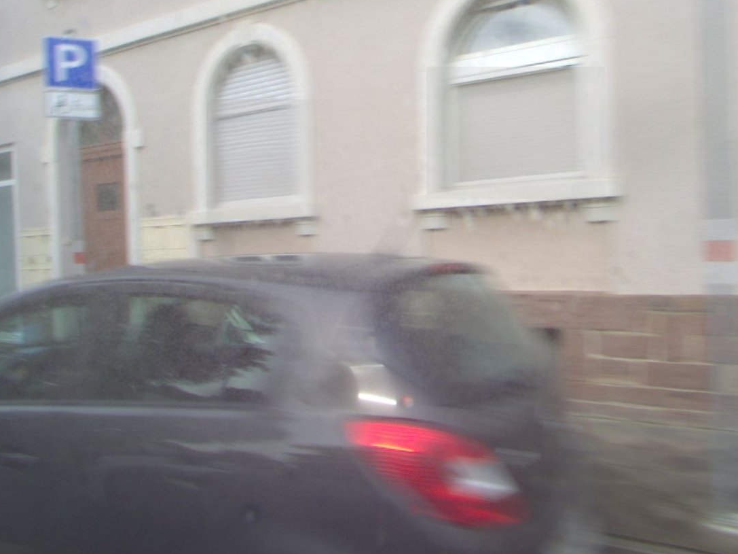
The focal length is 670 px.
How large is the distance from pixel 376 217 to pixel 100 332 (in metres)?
4.09

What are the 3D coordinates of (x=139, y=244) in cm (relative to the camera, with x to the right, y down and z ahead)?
(-276, -37, 790)

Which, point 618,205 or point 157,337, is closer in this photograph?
point 157,337

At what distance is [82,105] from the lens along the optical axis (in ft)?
18.5

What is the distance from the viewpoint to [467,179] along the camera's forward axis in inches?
234

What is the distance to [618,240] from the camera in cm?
516

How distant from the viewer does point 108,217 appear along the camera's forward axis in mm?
8469

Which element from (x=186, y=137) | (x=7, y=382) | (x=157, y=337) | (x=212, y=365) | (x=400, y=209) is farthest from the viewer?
(x=186, y=137)

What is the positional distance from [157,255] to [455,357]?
584 cm

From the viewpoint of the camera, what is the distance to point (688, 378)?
16.1 ft

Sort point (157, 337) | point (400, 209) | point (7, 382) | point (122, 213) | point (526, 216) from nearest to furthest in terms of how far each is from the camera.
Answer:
point (157, 337)
point (7, 382)
point (526, 216)
point (400, 209)
point (122, 213)

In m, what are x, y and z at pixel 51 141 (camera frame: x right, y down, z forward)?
(-4.18, -1.72, 8.64)

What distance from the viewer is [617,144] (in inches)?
202

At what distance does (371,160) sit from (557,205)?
179 centimetres

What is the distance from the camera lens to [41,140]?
8.82 m

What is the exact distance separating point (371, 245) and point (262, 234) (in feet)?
4.45

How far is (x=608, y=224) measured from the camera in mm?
5187

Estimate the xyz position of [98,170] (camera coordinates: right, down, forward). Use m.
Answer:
(-3.51, -1.33, 8.53)

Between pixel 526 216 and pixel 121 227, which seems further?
pixel 121 227

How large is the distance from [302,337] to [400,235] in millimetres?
4240

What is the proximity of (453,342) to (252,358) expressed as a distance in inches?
34.2

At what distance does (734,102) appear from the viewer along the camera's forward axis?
15.0 feet

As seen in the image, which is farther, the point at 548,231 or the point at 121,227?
the point at 121,227
